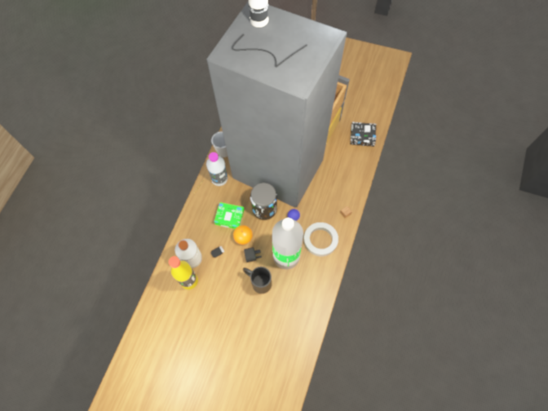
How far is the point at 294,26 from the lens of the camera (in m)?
1.067

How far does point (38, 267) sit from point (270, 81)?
1.970 meters

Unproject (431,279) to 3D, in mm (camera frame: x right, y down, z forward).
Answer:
(798, 375, 2324)

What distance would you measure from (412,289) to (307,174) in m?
1.158

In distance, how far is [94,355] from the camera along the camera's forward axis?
7.162 feet

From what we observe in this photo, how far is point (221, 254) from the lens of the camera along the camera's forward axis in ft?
4.858

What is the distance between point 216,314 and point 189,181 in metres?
1.283

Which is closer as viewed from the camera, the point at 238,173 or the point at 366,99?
the point at 238,173

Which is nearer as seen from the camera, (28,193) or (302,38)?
(302,38)

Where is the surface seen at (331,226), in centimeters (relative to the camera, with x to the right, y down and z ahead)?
(19.0, 6.9, 149.9)

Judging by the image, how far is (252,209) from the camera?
152.3 centimetres

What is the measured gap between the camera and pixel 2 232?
244.8 cm

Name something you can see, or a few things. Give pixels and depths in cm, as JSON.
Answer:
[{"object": "box", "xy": [363, 134], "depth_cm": 163.0}, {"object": "bottle", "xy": [217, 170], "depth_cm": 148.4}, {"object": "plug", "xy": [251, 254], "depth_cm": 144.9}, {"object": "jar", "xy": [263, 201], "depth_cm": 142.0}]

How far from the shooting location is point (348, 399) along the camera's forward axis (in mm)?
2106

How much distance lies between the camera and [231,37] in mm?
1057

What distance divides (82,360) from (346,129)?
169.7 cm

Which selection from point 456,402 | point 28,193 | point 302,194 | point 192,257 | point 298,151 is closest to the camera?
point 298,151

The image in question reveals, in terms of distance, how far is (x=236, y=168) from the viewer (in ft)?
4.924
